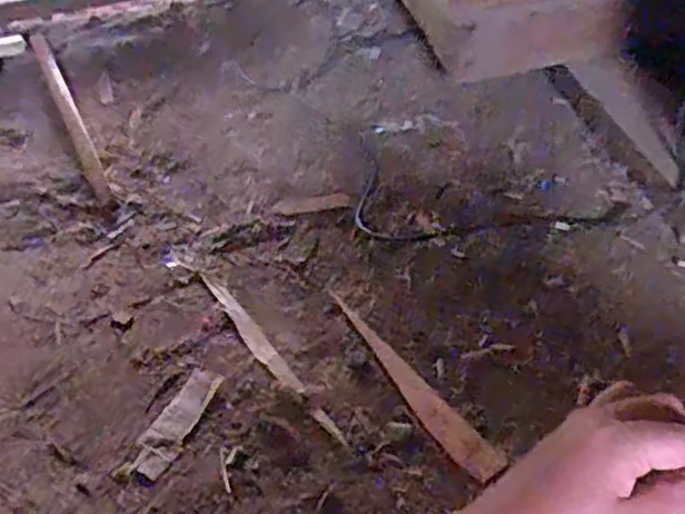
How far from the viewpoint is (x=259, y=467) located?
0.78 meters

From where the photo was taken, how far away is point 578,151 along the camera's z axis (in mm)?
1050

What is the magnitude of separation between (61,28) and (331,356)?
1069 mm

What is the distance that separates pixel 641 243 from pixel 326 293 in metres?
0.42

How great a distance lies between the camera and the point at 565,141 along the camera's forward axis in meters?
1.06

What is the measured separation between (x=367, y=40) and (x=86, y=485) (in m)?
0.90

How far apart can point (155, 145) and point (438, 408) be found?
28.01 inches

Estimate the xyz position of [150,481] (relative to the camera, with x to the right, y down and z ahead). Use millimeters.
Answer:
(-210, 245, 768)

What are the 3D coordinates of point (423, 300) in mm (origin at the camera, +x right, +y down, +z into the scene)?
(105, 57, 917)

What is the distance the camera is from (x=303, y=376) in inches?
33.16

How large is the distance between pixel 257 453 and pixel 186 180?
52.5cm

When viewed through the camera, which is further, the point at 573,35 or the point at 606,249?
the point at 573,35

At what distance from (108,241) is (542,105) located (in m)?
0.70

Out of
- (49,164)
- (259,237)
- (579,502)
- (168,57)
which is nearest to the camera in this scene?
(579,502)

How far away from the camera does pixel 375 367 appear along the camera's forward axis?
0.84m

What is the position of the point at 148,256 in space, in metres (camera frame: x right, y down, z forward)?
(-0.287, -0.001, 1.039)

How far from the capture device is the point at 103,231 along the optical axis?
1.08 metres

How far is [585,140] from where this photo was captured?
105.4 cm

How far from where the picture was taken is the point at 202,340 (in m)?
0.91

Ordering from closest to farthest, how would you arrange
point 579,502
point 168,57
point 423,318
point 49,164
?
point 579,502, point 423,318, point 49,164, point 168,57

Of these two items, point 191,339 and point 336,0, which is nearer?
point 191,339

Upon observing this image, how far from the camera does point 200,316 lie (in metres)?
0.94

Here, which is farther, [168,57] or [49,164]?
[168,57]
